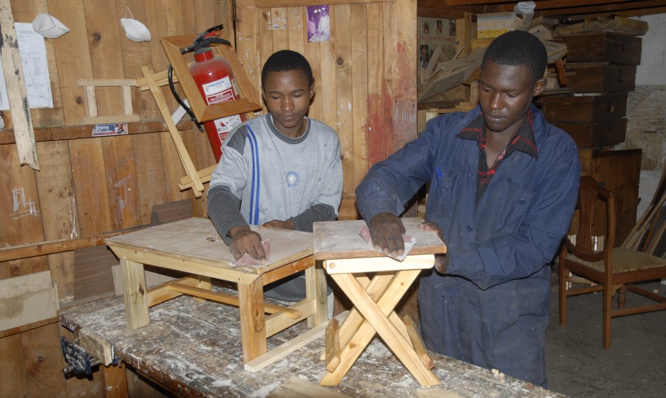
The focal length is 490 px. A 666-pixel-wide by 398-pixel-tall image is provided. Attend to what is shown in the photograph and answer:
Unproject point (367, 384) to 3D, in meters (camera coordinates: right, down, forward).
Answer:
(0.12, 0.67, 1.75)

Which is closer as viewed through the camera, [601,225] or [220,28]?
[220,28]

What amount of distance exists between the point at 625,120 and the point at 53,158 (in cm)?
661

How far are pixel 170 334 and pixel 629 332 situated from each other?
4.55 metres

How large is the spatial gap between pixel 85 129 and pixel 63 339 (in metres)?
1.19

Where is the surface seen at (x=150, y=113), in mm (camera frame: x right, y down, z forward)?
(-1209, -565, 3236)

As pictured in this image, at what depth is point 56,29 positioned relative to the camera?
8.79 feet

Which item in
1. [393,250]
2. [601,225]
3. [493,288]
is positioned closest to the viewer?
[393,250]

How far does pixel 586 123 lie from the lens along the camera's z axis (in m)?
5.82

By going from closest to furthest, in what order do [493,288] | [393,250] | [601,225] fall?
1. [393,250]
2. [493,288]
3. [601,225]

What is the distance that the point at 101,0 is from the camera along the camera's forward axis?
2887 mm

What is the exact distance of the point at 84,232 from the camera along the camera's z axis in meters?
2.98

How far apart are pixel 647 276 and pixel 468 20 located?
3.12 metres

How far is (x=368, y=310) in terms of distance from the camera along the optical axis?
167 centimetres

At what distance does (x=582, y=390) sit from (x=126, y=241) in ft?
12.0

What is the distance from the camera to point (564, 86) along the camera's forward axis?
5.98 metres

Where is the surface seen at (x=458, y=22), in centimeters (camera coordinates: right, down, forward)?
(135, -191, 526)

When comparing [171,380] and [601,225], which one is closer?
[171,380]

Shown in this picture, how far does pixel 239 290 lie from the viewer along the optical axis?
177 cm

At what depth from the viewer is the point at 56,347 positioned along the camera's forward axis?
2.95 m

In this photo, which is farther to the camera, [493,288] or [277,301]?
[277,301]

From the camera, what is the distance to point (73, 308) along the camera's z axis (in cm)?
264

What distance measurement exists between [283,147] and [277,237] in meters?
0.58
